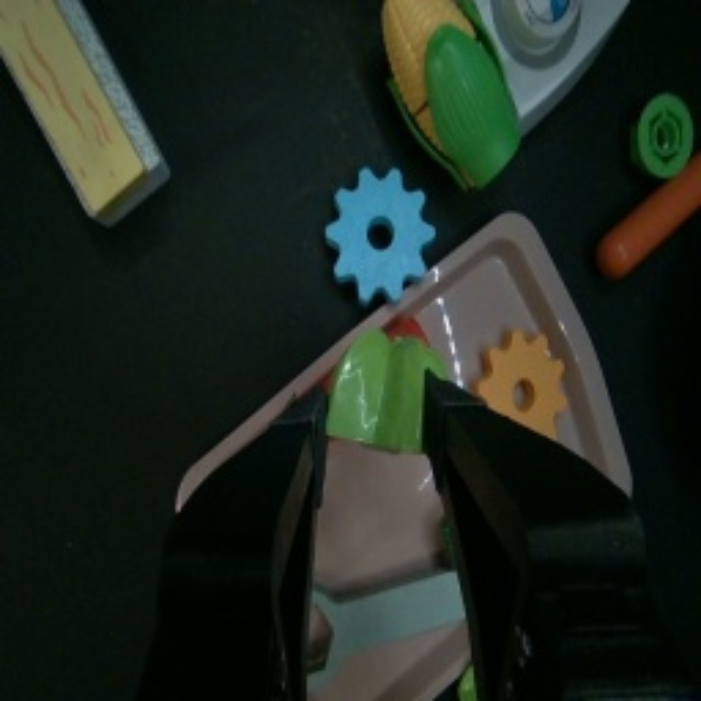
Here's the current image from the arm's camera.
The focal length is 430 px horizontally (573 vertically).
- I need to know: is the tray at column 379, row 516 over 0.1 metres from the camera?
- Yes.
